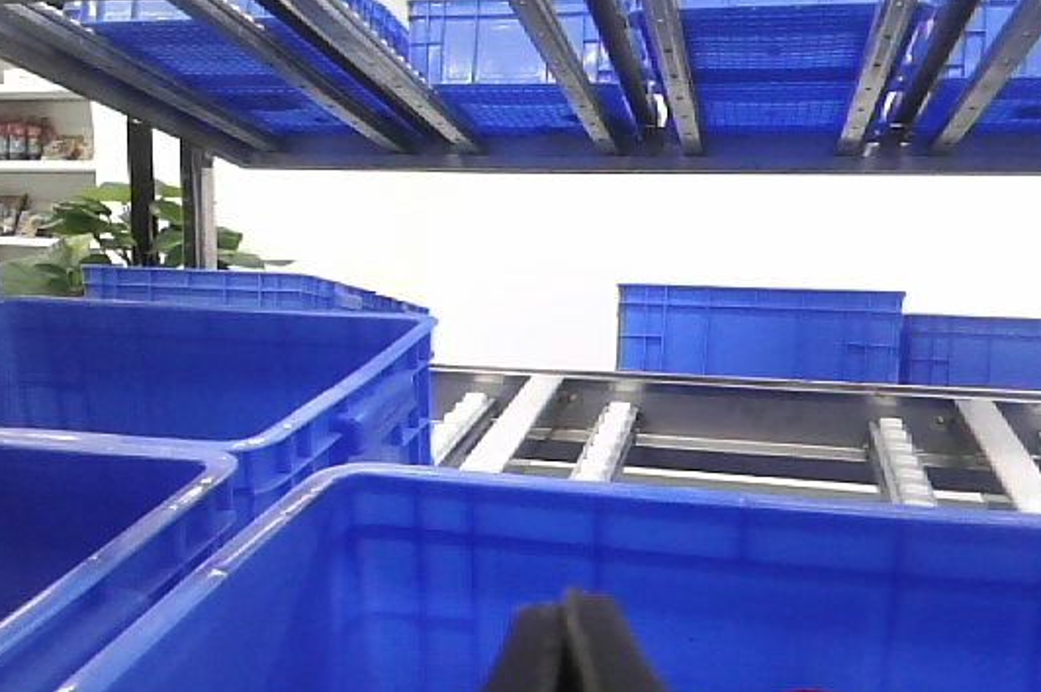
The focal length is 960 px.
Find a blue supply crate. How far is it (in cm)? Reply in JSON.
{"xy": [676, 329], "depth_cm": 154.2}
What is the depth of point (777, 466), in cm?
110.6
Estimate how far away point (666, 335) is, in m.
1.54
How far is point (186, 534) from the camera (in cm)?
46.5
